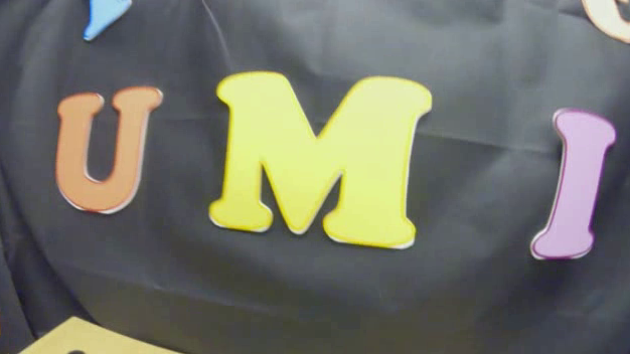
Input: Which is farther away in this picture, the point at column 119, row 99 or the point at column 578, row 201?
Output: the point at column 119, row 99
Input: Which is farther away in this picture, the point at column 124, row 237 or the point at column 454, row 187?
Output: the point at column 124, row 237
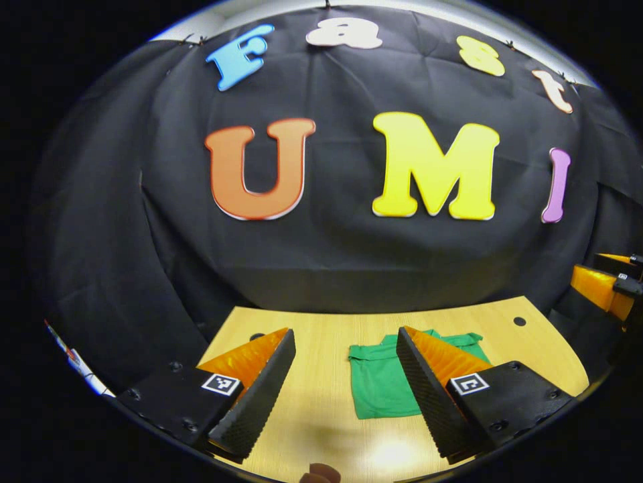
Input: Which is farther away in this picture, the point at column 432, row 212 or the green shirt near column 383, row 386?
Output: the point at column 432, row 212
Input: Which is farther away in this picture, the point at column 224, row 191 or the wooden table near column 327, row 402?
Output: the point at column 224, row 191
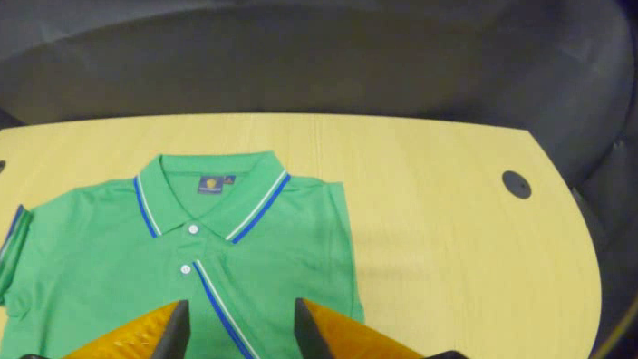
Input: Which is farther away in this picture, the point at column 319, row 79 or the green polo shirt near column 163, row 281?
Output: the point at column 319, row 79
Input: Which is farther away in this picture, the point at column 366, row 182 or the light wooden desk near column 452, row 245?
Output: the point at column 366, row 182
